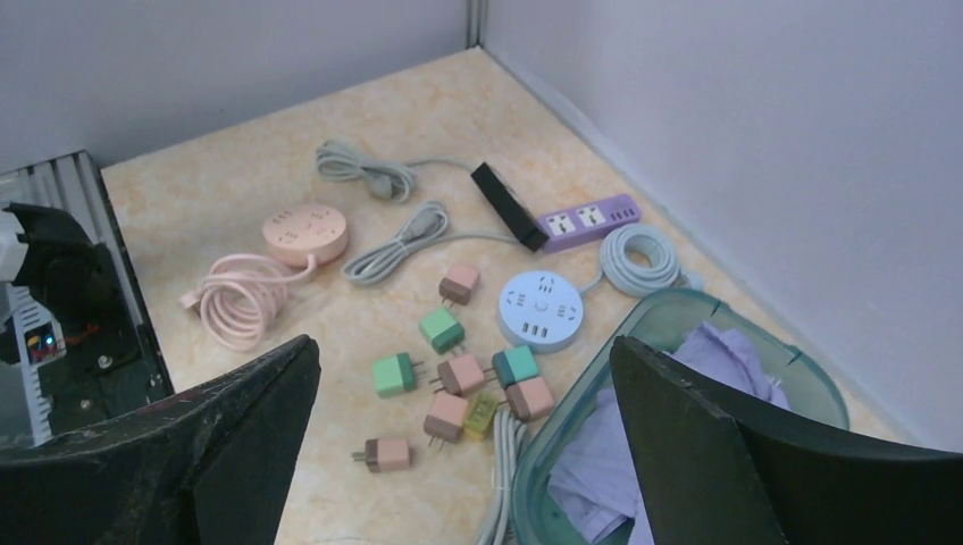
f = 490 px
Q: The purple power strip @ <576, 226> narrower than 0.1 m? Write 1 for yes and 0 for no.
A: 1
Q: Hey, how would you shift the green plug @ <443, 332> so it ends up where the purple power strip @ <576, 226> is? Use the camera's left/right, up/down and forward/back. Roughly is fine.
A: right: 0.18 m, up: 0.14 m, forward: 0.10 m
